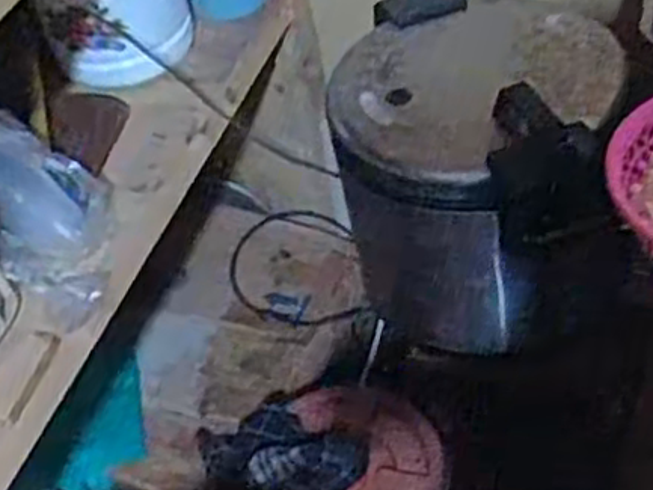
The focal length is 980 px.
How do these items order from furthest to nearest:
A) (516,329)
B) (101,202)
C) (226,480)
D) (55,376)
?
(226,480), (516,329), (101,202), (55,376)

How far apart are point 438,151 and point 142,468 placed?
0.647 meters

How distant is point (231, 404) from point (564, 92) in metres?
0.699

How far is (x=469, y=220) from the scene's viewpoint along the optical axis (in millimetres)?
1126

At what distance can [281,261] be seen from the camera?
5.750 ft

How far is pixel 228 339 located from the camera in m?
1.629

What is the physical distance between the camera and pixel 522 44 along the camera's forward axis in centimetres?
123.1

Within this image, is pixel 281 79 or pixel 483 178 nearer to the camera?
pixel 483 178

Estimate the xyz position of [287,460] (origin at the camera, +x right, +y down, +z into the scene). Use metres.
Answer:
(-0.050, 0.276, 1.254)

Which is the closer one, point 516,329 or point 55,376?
point 55,376

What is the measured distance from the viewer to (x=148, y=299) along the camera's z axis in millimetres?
1657

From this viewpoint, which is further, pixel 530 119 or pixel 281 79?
pixel 281 79

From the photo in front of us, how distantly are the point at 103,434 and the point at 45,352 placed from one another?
0.463 meters

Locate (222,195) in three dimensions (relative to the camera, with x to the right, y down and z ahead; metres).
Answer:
(-0.187, -0.090, 1.794)

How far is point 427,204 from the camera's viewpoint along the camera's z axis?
1.125m

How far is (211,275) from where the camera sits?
174.8 centimetres

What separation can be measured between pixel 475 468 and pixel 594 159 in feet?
1.481

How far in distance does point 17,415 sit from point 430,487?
1.823 ft

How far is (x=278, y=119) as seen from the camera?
158.3cm

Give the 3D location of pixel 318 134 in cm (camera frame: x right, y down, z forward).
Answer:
(-1.1, -17.9, 159.7)

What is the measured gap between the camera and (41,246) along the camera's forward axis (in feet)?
3.416

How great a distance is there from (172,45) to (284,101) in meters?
0.307

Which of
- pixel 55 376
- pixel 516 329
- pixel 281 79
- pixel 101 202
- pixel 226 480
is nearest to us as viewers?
pixel 55 376
